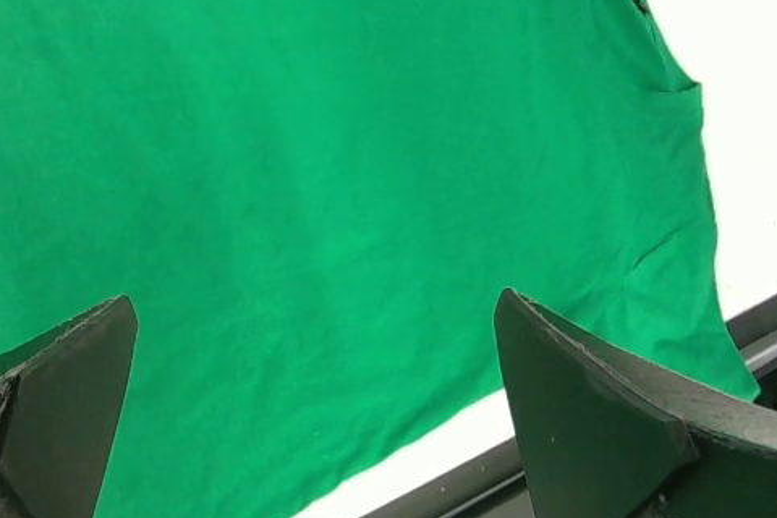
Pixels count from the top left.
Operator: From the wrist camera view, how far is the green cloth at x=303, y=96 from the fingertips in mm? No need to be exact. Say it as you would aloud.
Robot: two hundred forty-seven millimetres
